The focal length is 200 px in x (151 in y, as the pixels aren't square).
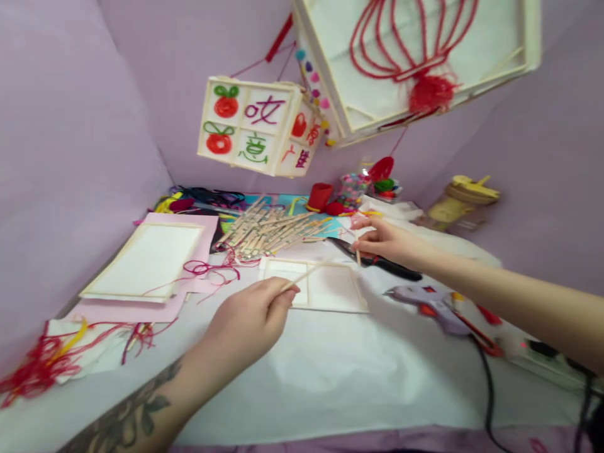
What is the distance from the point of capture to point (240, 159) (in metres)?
0.32

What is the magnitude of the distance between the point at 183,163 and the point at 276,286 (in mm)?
607

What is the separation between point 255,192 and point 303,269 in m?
0.35

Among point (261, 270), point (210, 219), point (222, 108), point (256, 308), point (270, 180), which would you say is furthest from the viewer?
point (270, 180)

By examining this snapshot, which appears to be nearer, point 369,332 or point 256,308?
point 256,308

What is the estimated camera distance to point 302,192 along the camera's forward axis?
2.154 feet

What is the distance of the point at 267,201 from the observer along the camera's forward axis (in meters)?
0.58

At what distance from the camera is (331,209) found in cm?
56.9

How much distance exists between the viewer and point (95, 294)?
26.1 centimetres

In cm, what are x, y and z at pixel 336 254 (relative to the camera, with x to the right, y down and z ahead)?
(7.4, 8.0, 44.6)

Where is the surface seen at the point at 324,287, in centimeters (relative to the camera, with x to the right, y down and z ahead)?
(3.9, 14.9, 37.2)

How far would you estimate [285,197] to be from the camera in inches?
24.88

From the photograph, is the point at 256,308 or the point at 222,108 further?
the point at 222,108

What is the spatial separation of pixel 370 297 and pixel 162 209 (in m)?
0.53

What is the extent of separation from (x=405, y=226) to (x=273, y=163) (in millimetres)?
420

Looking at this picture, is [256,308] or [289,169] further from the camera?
[289,169]

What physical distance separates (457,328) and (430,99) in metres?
0.43

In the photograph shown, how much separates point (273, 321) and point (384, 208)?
510mm

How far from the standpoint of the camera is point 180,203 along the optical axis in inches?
18.99

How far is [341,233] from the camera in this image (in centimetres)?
51.5

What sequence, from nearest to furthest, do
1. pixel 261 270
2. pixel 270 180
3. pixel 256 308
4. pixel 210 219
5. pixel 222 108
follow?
pixel 256 308
pixel 222 108
pixel 261 270
pixel 210 219
pixel 270 180

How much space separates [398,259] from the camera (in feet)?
0.98

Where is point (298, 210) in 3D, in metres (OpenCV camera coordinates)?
(-0.013, -0.061, 0.571)
